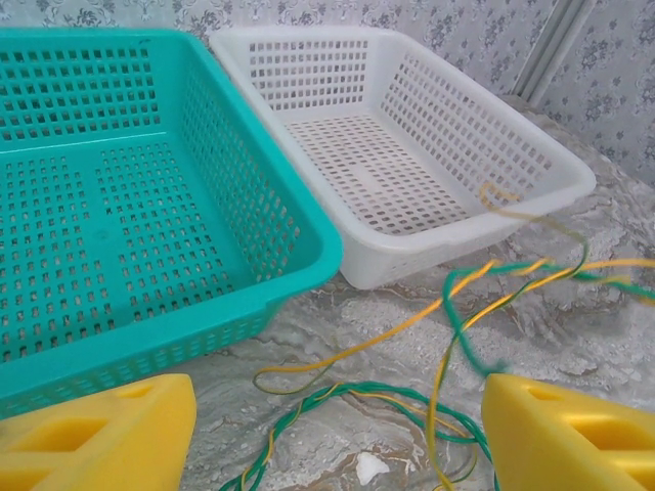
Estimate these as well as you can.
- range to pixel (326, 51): 49.9 centimetres
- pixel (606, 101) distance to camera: 66.7 centimetres
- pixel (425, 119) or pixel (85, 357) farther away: Pixel (425, 119)
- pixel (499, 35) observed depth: 65.1 centimetres
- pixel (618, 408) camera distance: 7.2 centimetres
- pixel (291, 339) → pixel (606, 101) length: 68.4 centimetres
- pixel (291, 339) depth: 31.2 centimetres
